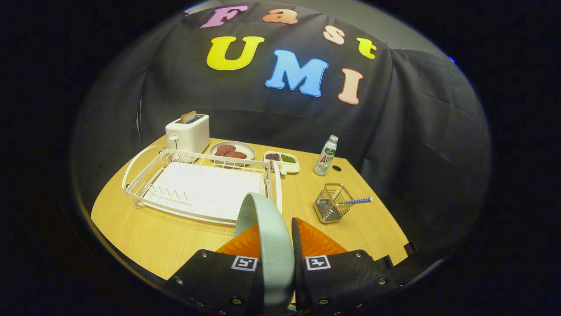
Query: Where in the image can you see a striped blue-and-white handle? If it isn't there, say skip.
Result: 357,201
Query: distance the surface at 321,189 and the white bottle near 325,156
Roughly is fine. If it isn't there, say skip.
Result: My estimate is 156 mm.
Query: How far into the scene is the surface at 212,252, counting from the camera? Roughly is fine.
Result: Roughly 65 mm from the viewpoint.
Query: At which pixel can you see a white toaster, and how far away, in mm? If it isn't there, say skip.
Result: 187,133, 410 mm
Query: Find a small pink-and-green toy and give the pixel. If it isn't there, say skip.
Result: skip
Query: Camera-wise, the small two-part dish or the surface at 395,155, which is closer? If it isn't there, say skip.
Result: Pretty sure it's the small two-part dish.
